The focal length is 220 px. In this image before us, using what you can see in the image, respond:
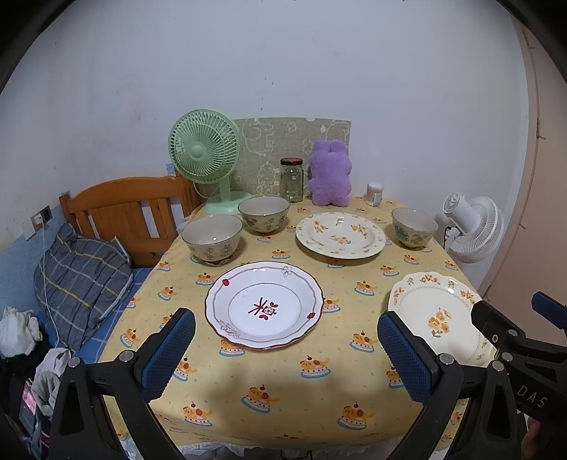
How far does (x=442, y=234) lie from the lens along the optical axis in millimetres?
853

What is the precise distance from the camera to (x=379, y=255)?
1.507 ft

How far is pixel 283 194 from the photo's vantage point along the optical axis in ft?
2.303

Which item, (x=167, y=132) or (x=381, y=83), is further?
(x=167, y=132)

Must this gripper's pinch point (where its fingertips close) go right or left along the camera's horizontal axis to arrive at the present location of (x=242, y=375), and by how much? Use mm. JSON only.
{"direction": "left", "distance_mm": 56}

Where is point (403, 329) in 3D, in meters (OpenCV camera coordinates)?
(0.055, 0.039, 0.087)

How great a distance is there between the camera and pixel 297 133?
0.668 m

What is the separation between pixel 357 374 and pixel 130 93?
3.593ft

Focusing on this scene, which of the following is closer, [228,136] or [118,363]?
[118,363]

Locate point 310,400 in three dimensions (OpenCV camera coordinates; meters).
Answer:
(0.029, 0.183, 0.212)

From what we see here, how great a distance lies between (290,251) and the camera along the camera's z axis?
475 mm

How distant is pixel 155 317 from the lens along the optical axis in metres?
0.312

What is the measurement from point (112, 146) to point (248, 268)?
34.82 inches

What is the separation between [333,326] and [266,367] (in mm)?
118

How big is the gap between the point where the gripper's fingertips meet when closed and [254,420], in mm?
178

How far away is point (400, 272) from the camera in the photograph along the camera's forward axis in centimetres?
40.4

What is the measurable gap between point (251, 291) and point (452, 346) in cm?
35.4

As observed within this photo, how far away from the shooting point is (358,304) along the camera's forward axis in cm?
34.3

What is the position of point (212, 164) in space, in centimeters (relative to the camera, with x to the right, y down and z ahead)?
(-19.0, -21.6, 51.7)

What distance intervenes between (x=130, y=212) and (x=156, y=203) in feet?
0.545

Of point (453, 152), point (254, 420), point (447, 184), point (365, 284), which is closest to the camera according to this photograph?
point (254, 420)

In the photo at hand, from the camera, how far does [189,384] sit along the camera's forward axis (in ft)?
0.729

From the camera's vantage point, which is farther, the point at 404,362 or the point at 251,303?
the point at 251,303

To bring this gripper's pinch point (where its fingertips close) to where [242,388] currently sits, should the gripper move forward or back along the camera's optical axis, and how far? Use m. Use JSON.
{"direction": "forward", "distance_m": 0.095}

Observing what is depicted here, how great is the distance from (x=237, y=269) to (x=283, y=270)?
8.0cm

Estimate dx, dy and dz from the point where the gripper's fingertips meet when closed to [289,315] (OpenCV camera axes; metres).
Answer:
(0.006, 0.070, 0.192)

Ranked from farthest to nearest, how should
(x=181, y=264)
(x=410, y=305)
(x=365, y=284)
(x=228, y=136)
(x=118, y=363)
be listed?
(x=228, y=136)
(x=181, y=264)
(x=365, y=284)
(x=410, y=305)
(x=118, y=363)
